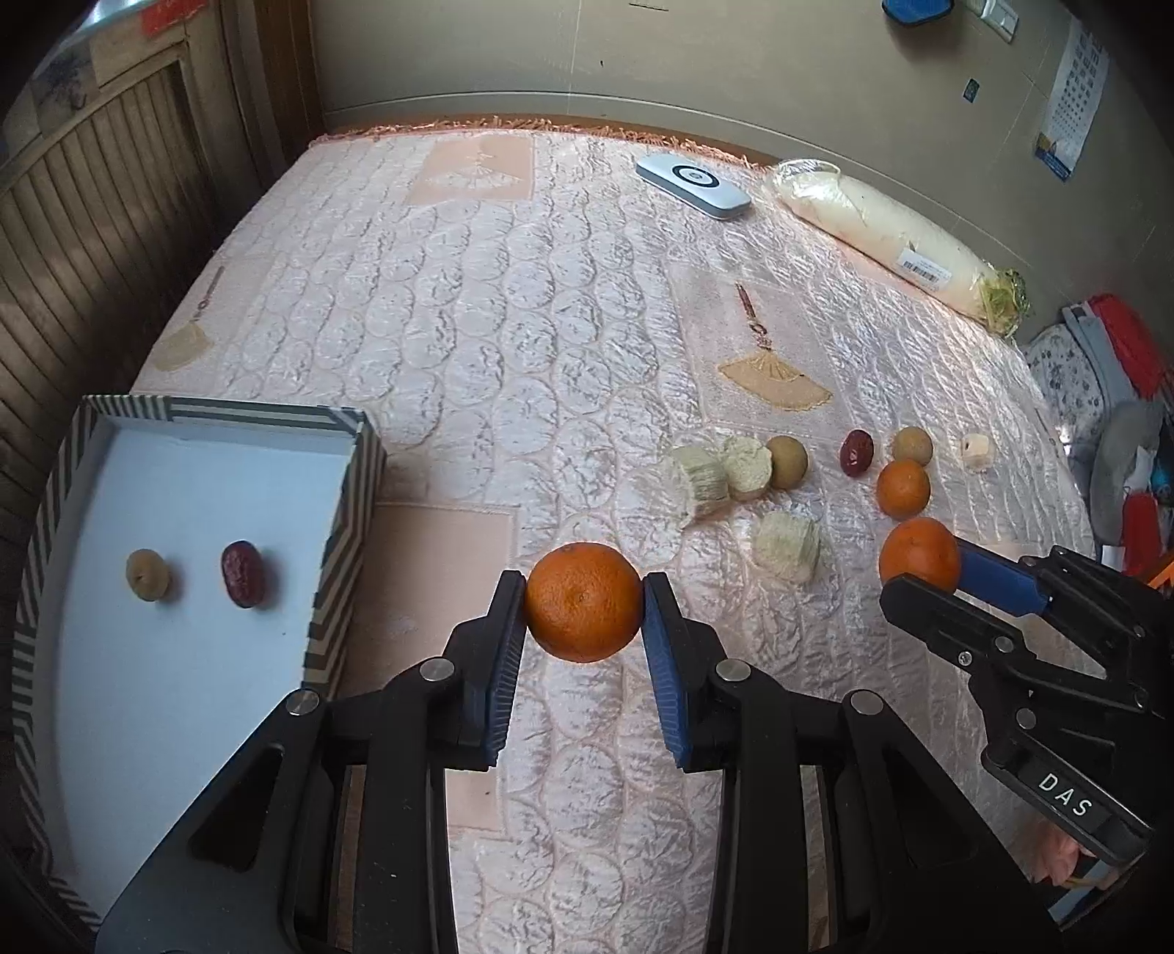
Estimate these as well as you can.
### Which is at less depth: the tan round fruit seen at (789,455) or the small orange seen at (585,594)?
the small orange

